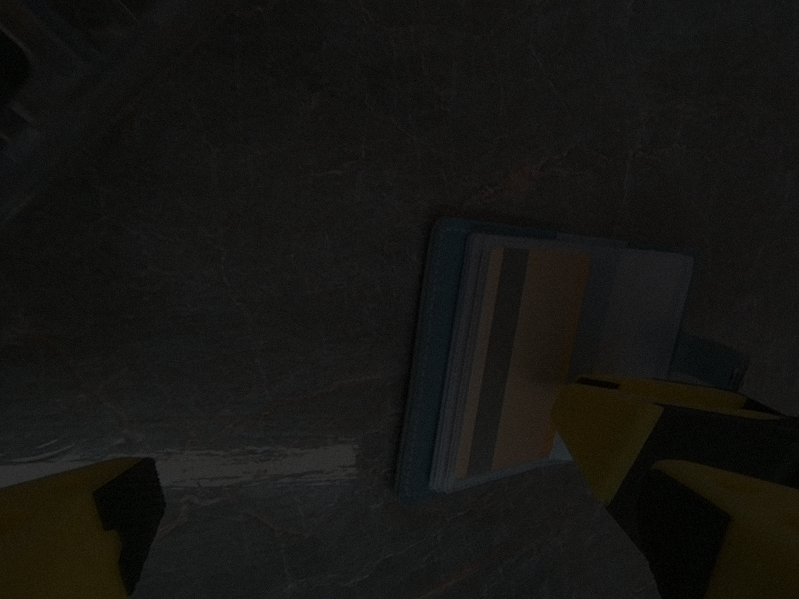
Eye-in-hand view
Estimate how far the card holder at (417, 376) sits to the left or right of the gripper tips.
right: 6 millimeters
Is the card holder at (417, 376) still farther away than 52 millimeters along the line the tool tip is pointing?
yes
